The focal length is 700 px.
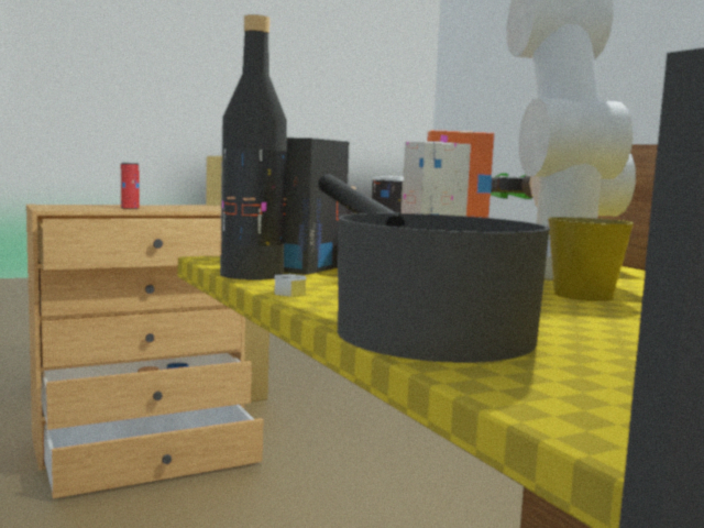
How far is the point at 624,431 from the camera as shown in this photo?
0.384 m

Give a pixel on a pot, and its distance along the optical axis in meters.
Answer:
(437, 282), 0.496 meters

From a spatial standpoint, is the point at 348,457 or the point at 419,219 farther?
the point at 348,457

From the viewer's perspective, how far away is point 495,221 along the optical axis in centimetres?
63.3

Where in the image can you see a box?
(312,206)

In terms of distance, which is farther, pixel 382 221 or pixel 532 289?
pixel 382 221

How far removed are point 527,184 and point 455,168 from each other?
0.245 metres

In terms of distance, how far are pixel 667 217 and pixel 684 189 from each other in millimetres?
13

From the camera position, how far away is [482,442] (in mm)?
406

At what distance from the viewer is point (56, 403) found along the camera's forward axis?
6.064ft

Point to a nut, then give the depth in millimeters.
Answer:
(289, 285), 725 millimeters

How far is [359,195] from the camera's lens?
0.709m

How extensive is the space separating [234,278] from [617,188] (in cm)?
55.4

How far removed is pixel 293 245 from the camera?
86.9 cm

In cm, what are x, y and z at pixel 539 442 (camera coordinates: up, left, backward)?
(-9.3, -9.8, -36.6)

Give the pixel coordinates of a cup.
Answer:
(587, 256)

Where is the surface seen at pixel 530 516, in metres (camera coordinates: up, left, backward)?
(-0.495, -0.351, -1.376)

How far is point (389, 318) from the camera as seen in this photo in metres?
0.513

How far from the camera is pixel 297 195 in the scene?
0.858m

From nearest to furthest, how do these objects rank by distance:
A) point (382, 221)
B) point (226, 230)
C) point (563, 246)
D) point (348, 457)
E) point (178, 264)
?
point (382, 221) < point (563, 246) < point (226, 230) < point (178, 264) < point (348, 457)

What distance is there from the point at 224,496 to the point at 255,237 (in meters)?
1.244
